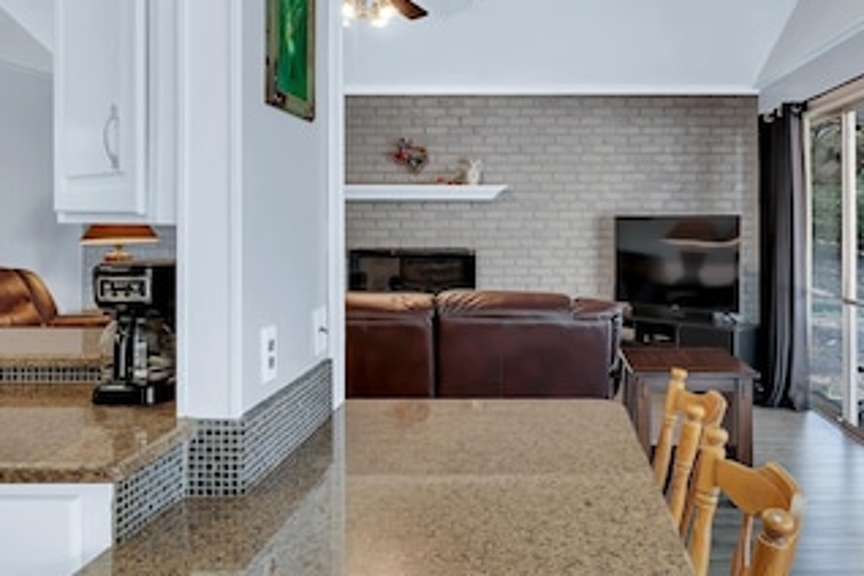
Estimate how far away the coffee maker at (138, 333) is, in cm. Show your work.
Edge pixels: (133, 261), (133, 405)
Real size ≈ 31.1 cm
Size in the image = 405 − 261 = 144 px
Focal length ≈ 850 px
Depth = focal length × real size ÷ size in the image = 850 × 31.1 ÷ 144 = 183.6 cm
